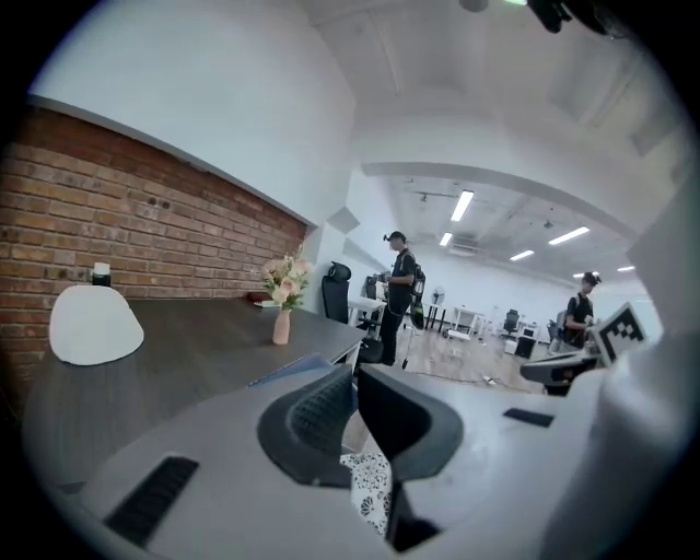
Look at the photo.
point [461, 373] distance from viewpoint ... 7 ft.
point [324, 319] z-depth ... 3 ft.
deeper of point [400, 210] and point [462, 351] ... Point [400, 210].
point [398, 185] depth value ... 10 ft.
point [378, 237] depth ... 10 ft.
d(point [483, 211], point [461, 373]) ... 11 ft.
